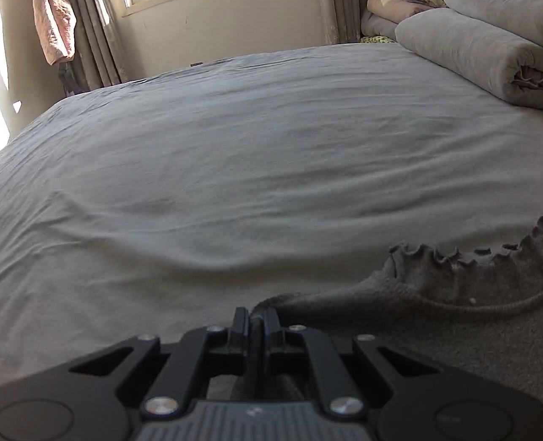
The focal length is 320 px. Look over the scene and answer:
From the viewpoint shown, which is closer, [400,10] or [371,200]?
[371,200]

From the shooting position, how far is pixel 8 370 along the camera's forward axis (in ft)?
0.477

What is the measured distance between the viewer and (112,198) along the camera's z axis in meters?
0.314

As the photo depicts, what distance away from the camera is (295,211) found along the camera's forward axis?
246 millimetres

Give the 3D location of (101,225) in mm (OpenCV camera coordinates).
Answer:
(-159, 3, 268)

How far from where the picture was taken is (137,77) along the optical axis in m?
1.982

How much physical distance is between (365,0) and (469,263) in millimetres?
2135

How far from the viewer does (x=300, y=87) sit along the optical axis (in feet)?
1.819

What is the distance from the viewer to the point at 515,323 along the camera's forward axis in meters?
0.126

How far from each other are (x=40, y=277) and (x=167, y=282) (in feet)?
0.457

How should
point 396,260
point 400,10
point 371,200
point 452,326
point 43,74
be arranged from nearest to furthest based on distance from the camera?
point 452,326 < point 396,260 < point 371,200 < point 400,10 < point 43,74

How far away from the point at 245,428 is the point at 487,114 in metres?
0.513

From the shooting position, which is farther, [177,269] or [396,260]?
[177,269]

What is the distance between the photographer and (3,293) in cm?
21.0

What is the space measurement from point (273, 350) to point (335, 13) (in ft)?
6.968

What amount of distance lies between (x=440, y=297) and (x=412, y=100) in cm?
39.2

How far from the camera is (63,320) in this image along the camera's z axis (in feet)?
0.595

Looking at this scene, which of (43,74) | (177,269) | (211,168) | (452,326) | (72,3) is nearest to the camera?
(452,326)

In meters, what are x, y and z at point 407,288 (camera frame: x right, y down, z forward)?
(0.071, 0.034, 0.150)

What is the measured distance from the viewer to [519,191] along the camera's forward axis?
22.5cm

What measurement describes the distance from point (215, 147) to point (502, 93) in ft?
1.634

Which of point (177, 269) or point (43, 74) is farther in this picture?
point (43, 74)

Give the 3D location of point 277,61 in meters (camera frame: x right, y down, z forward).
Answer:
(0.022, -0.474, 0.857)
